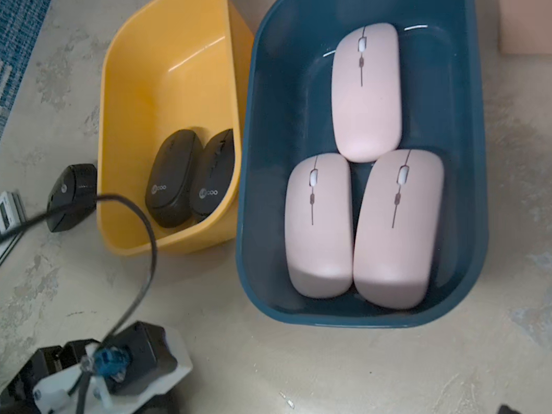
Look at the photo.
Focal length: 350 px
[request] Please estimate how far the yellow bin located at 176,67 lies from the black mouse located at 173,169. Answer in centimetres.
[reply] The yellow bin located at 176,67 and the black mouse located at 173,169 are 14.0cm apart.
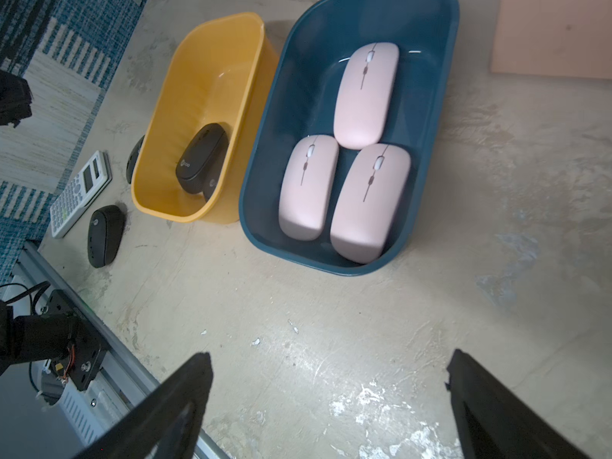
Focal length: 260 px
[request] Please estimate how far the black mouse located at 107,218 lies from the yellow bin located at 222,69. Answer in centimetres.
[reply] The black mouse located at 107,218 and the yellow bin located at 222,69 are 28.7cm apart.
